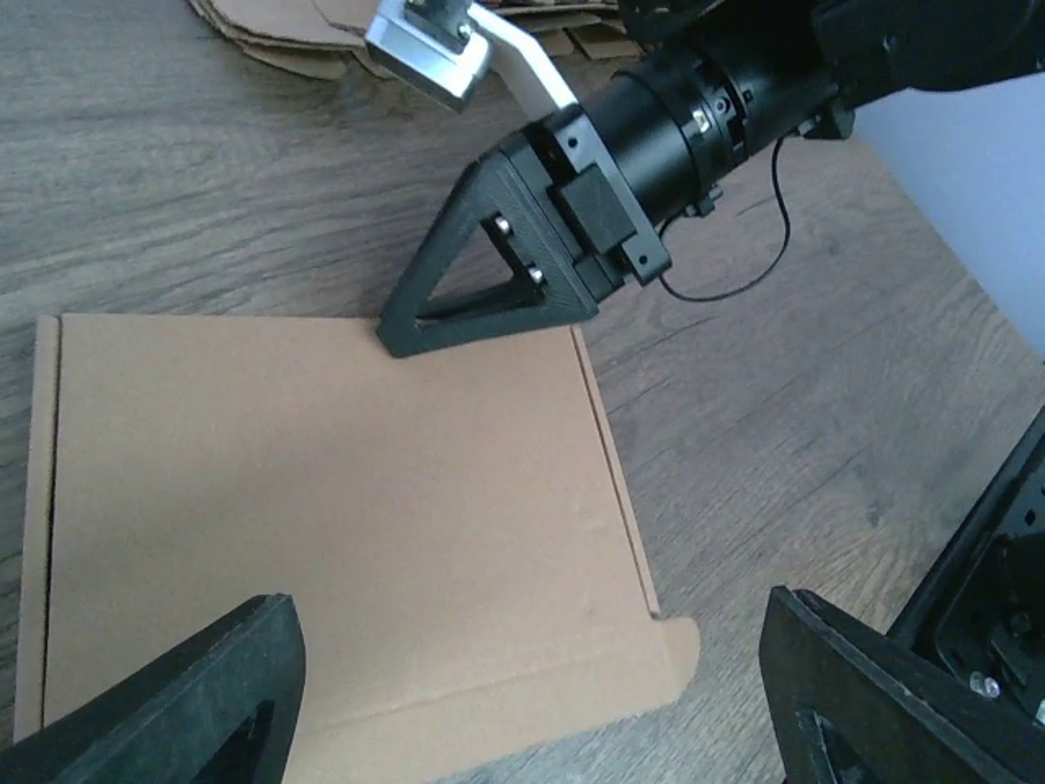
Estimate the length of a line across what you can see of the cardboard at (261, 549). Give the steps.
Actual span ≈ 21.1 cm
Edges: (26, 543), (645, 561)
Apparent span = sqrt((645 - 26)^2 + (561 - 543)^2) = 619 px
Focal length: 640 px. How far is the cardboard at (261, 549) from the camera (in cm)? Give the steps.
Depth = focal length * actual span / apparent span = 640 * 21.1 / 619 = 21.8 cm
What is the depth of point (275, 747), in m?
0.09
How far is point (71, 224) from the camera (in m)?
0.25
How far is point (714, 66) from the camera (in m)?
0.23
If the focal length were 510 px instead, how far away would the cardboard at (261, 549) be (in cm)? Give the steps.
Depth = focal length * actual span / apparent span = 510 * 21.1 / 619 = 17.4 cm
